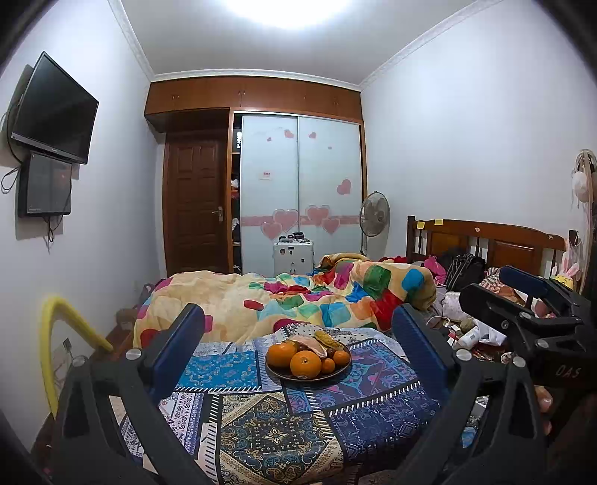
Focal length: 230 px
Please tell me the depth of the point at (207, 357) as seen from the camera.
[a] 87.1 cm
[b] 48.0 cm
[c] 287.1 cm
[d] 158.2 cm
[b] 48.0 cm
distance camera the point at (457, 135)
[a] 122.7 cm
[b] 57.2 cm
[a] 122.7 cm
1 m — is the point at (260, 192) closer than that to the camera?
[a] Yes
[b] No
[b] No
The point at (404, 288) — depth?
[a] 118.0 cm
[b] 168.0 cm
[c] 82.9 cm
[c] 82.9 cm
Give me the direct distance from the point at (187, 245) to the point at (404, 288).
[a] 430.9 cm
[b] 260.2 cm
[b] 260.2 cm
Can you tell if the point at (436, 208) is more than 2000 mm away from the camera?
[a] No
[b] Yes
[a] No
